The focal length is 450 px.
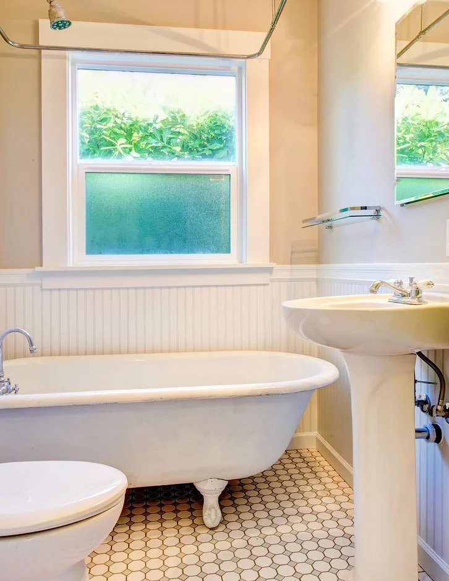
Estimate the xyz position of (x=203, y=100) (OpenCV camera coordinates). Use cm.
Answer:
(-12, -105, 248)

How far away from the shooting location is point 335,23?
222 centimetres

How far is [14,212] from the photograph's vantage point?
228cm

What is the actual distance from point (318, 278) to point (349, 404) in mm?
710

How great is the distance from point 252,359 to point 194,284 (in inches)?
19.4

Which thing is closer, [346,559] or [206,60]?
[346,559]

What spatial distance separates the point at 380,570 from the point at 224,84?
2310 mm

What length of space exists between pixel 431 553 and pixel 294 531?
1.59 feet

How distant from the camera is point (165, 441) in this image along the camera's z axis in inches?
66.3

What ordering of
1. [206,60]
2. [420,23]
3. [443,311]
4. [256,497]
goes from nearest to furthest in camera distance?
[443,311] < [420,23] < [256,497] < [206,60]

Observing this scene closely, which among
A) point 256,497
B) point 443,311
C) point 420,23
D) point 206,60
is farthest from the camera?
point 206,60

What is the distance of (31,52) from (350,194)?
1728 mm

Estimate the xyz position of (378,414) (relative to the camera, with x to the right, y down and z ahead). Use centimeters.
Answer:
(45, 36, 134)

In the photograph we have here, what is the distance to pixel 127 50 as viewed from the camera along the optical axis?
2.14 meters

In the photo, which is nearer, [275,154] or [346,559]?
[346,559]

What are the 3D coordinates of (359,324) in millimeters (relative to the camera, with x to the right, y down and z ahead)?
(333, 83, 1127)

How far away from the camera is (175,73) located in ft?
8.03

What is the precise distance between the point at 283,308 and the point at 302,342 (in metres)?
1.21

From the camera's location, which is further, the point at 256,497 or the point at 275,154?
the point at 275,154

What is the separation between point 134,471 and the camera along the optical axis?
1.71 meters

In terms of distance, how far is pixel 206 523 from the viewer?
1.79 metres

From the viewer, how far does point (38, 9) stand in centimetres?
224

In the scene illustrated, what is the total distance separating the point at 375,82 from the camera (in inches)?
72.2
